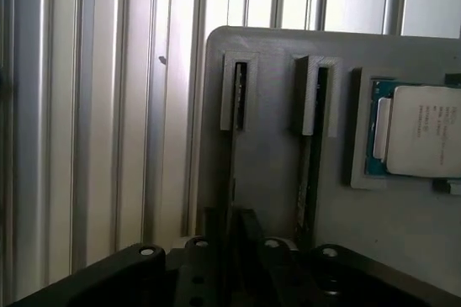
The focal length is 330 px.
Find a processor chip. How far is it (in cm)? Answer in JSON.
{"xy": [430, 136], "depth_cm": 15.2}
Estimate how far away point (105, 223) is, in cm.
18.3
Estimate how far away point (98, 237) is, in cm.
18.4
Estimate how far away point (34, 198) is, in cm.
18.3
